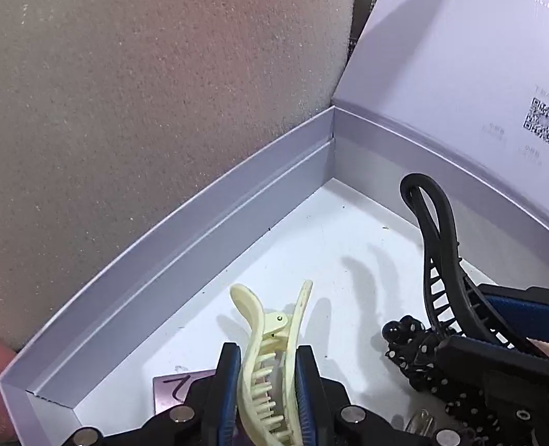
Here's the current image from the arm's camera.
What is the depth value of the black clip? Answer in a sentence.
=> Its depth is about 4.0 inches.
